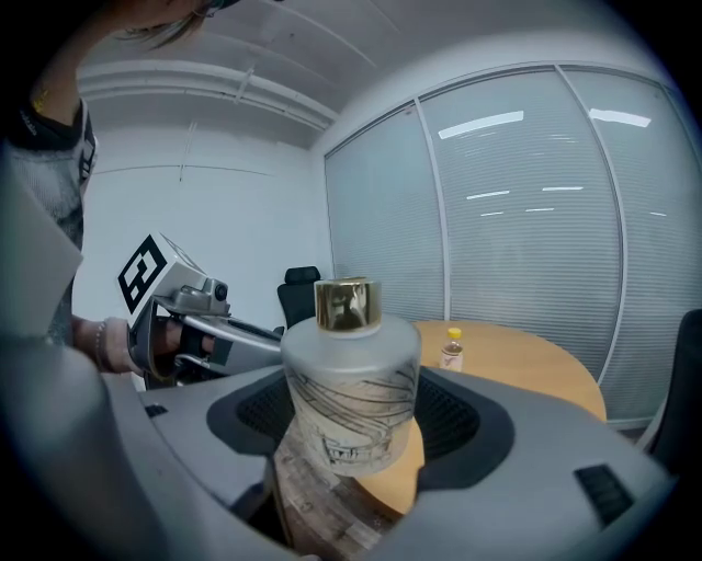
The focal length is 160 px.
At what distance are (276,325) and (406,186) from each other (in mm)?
1599

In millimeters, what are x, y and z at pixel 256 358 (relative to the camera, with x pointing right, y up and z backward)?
(-69, -54, -102)

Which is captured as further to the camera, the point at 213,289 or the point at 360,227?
the point at 360,227

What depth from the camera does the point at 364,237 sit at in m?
1.320

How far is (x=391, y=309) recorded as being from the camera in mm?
1265

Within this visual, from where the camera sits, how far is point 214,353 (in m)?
0.092

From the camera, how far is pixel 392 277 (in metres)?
1.218

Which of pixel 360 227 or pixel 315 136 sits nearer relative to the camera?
pixel 360 227

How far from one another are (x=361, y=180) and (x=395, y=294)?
97.2 cm

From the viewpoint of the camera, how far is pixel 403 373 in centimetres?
6.0

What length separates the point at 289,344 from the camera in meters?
0.070

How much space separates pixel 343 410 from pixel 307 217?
5.934 ft

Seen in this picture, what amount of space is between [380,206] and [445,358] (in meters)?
1.101

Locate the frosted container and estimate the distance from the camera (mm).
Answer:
[352, 377], 54 mm

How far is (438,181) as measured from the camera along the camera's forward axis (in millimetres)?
872

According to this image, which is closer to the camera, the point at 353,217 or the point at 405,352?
the point at 405,352

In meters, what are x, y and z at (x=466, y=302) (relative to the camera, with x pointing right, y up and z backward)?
(0.695, -0.124, -0.892)

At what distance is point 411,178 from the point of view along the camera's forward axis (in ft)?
3.209
